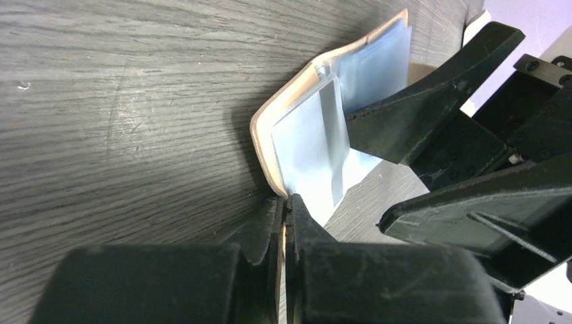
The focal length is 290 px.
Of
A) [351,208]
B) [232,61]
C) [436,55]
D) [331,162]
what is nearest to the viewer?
[232,61]

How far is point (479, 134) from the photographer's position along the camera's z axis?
0.174 metres

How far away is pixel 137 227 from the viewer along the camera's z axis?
0.281 ft

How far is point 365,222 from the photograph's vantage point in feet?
0.824

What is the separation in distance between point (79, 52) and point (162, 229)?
54 mm

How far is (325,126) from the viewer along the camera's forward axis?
5.95 inches

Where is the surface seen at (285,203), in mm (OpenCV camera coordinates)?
(0, 17, 127)

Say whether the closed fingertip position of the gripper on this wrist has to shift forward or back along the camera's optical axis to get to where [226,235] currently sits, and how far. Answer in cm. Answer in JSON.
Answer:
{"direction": "back", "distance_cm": 3.3}

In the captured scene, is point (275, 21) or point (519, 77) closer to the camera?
point (275, 21)

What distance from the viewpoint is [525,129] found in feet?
0.525

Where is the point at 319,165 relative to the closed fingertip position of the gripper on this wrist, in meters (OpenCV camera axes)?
(0.020, -0.017, 0.007)

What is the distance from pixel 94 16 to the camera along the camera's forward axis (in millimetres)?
65

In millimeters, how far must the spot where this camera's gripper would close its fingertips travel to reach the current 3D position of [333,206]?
46

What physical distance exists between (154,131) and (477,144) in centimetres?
17.8

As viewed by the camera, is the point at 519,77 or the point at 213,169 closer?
the point at 213,169

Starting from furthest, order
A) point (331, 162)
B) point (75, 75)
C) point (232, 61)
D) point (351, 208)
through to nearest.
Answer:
point (351, 208) → point (331, 162) → point (232, 61) → point (75, 75)

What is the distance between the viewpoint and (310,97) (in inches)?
5.33

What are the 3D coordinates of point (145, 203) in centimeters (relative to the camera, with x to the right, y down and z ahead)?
(-4.1, 1.2, 8.6)

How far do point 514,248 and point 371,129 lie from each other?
9.0 cm

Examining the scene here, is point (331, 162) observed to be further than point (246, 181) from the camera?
Yes

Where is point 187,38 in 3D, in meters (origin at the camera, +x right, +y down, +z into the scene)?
(-0.028, -0.036, 0.083)

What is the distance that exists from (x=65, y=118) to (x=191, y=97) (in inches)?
1.31

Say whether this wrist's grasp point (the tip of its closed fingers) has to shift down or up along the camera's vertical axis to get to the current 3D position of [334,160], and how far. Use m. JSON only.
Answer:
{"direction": "up", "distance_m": 0.020}

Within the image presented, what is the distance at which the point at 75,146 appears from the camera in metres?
0.068

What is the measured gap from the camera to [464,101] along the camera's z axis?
17.3 centimetres

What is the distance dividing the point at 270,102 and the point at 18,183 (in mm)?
78
